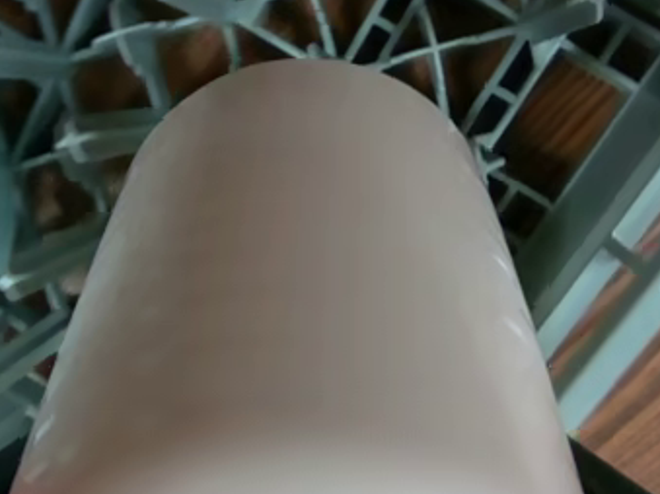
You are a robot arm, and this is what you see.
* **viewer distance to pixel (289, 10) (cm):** 24
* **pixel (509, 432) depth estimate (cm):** 7
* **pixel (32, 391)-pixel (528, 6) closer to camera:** pixel (528, 6)
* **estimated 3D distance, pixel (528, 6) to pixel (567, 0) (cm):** 2
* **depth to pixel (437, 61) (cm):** 24
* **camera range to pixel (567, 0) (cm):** 22
